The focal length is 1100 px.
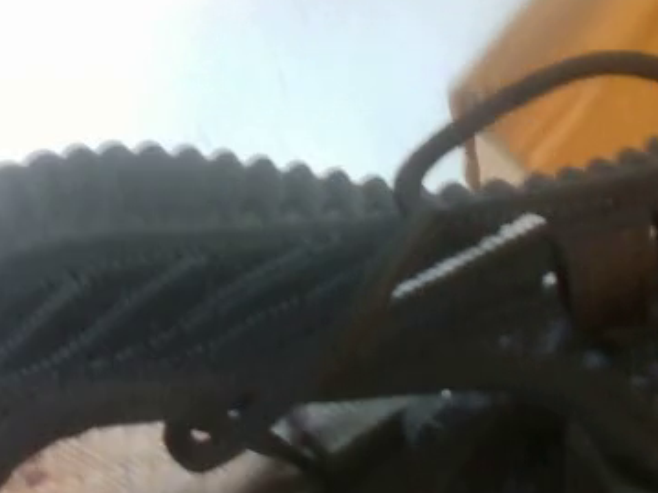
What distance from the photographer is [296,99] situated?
1.431ft

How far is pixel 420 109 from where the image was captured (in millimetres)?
428

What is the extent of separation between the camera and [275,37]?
0.44 metres

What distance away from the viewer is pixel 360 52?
435 millimetres

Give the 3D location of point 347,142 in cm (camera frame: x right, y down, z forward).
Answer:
(0.7, -4.1, 43.0)

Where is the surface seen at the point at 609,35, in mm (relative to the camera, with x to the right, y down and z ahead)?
(99, -75, 407)

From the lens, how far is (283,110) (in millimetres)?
436

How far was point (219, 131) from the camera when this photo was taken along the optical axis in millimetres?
440

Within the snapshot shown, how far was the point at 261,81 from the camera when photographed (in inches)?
17.32

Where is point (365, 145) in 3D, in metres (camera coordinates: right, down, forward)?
(0.014, -0.039, 0.429)

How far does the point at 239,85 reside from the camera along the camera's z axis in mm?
441

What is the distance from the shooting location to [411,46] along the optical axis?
1.419 feet
